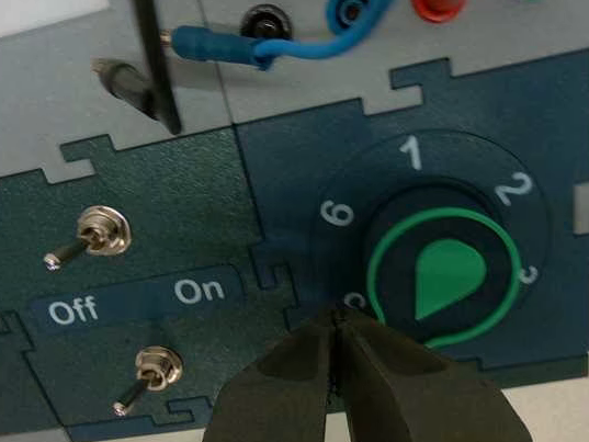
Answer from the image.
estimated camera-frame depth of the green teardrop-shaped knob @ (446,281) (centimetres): 13
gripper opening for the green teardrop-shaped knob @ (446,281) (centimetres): 2
